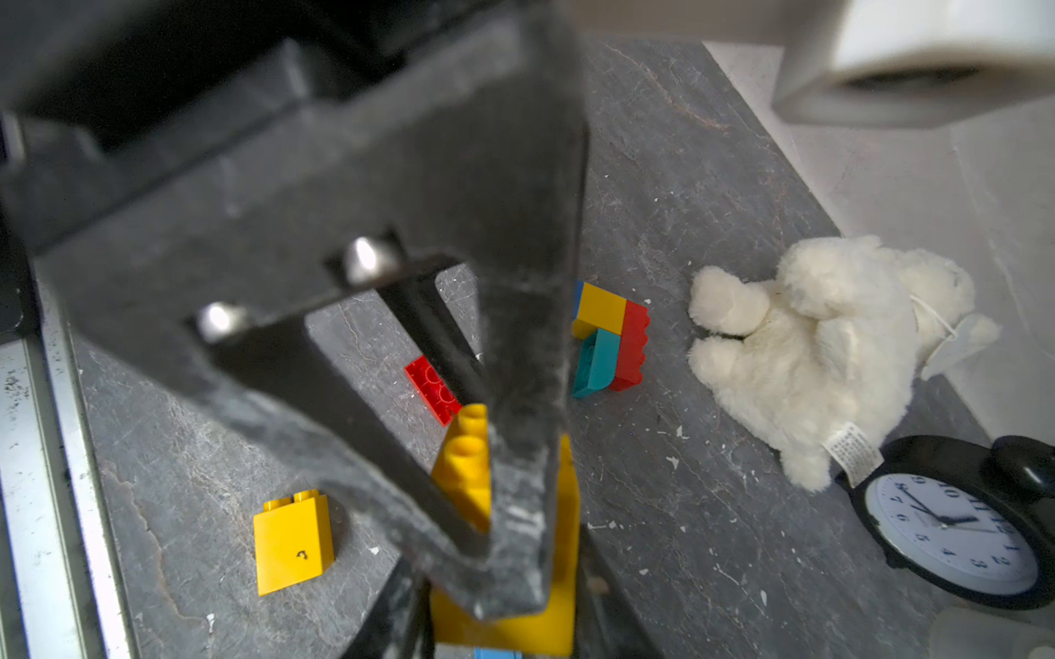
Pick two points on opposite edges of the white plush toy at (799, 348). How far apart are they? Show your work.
True size ≈ 19.9 cm
Edge pixels: (729, 413), (906, 251)
Size in the image = √((906 - 729)² + (413 - 251)²) = 240 px
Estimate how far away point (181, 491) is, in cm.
22.6
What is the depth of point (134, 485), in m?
0.222
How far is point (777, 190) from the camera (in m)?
0.432
